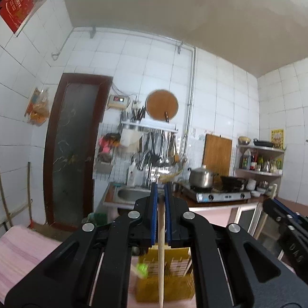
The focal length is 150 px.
### Along the viewing direction, how far away is the yellow slotted holder located at <174, 260>? Give it in m.
0.31

### Along the viewing direction, how far away is the point at <44, 182>? Give it in m.
1.36

### Along the viewing direction, how far away is the point at <94, 172>? Give it in m.
1.46

